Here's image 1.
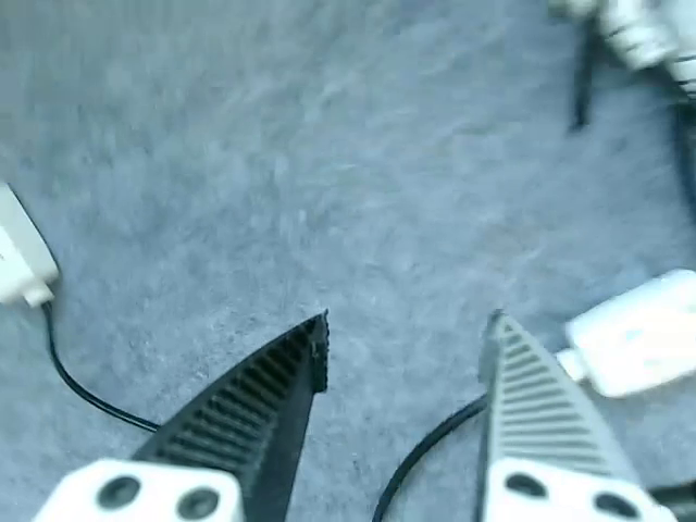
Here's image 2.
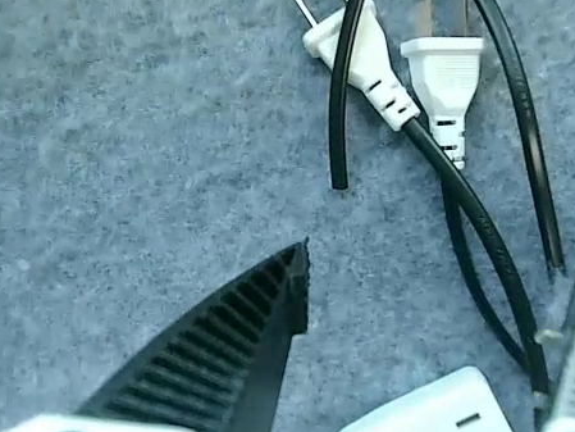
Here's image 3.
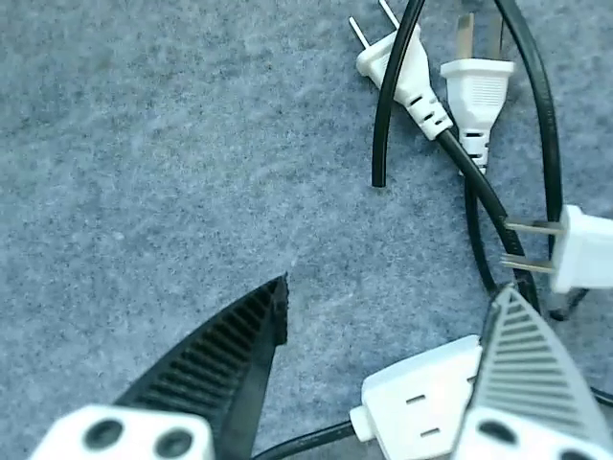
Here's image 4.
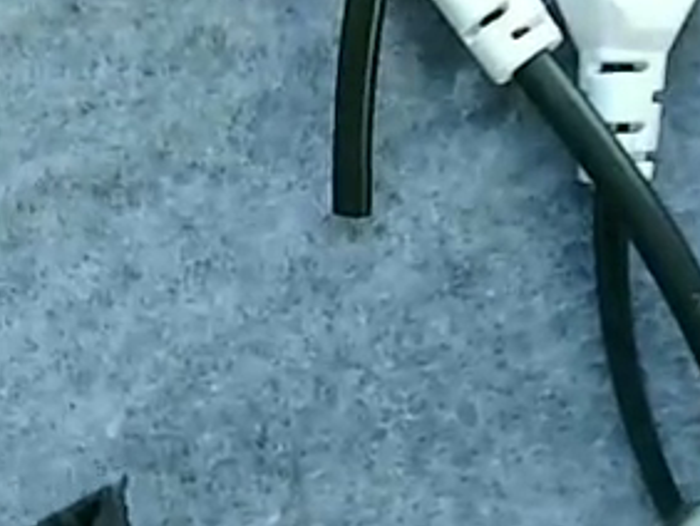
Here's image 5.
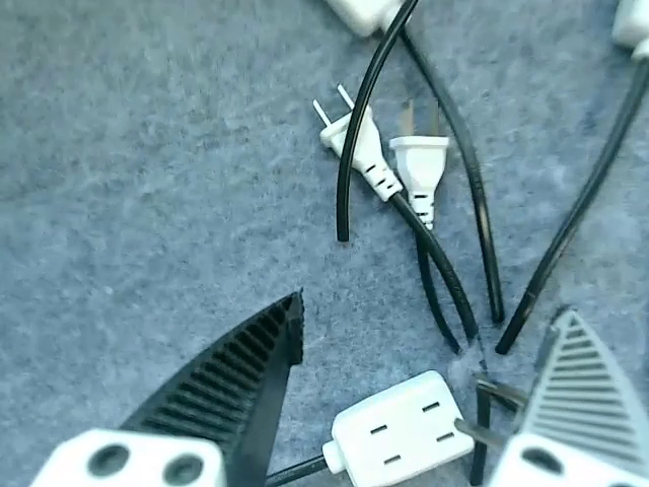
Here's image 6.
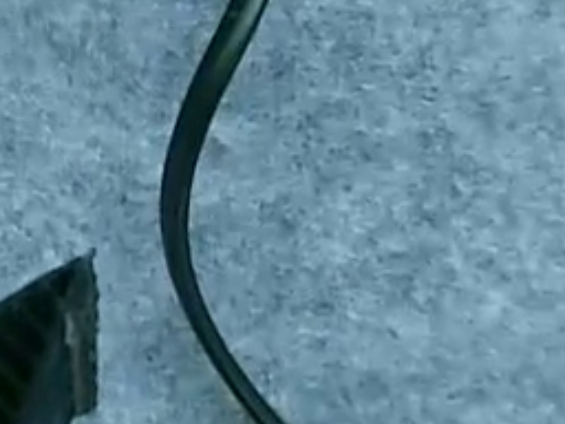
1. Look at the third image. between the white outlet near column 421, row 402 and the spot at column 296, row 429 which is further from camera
spot at column 296, row 429
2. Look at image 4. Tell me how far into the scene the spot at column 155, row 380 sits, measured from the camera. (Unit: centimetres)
15.5
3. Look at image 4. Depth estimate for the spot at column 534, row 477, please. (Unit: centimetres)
15.5
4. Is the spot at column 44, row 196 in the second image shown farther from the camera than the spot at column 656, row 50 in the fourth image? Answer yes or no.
Yes.
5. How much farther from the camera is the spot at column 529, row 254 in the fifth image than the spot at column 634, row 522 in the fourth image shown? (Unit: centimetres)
2.8
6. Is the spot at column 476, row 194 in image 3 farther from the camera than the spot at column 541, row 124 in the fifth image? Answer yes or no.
No.
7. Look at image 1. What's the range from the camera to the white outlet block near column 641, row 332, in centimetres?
17.2
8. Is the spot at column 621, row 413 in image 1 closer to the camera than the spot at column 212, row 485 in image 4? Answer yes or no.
No.
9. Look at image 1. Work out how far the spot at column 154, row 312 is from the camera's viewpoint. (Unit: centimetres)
24.0
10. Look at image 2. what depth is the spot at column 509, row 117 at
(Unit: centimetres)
16.3
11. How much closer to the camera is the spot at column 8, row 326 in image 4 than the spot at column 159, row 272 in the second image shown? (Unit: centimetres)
3.7
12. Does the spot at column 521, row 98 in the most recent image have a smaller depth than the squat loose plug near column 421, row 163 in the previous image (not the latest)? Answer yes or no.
Yes.
